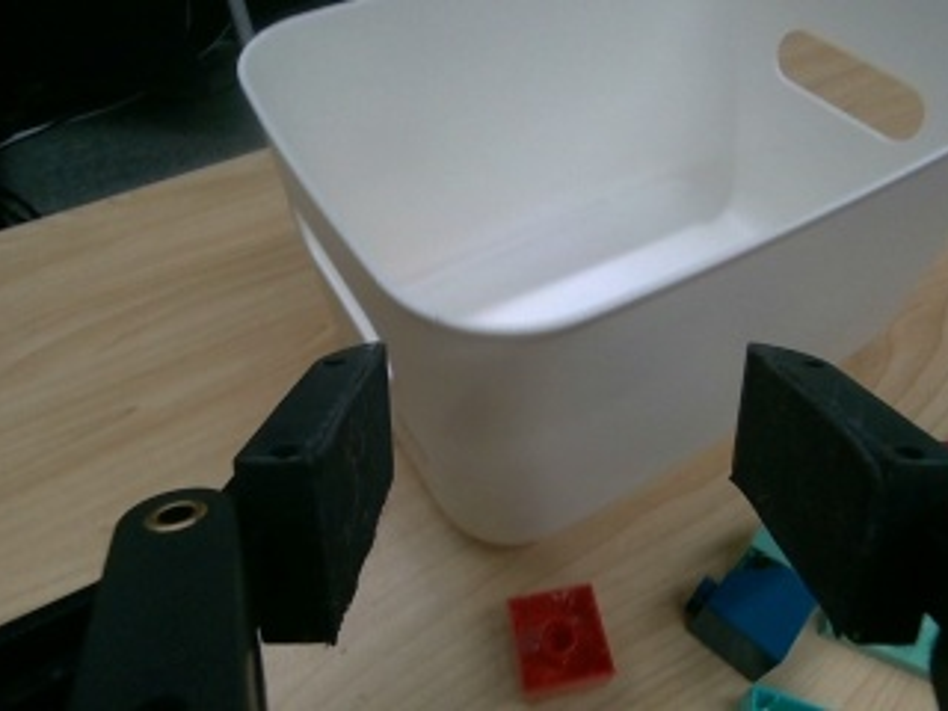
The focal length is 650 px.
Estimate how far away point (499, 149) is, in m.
0.33
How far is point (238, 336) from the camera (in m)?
0.34
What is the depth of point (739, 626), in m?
0.21
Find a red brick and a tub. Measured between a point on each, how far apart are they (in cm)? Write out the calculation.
Red brick: pixel (558, 638), depth ~ 22.6 cm
Tub: pixel (644, 223), depth ~ 38.0 cm
Gap in the image plane ~ 18.9 cm
Depth gap = 38.0 - 22.6 = 15.4 cm
Straight-line distance = sqrt(gap in the image plane**2 + depth gap**2) = sqrt(18.9**2 + 15.4**2) = 24.4 cm
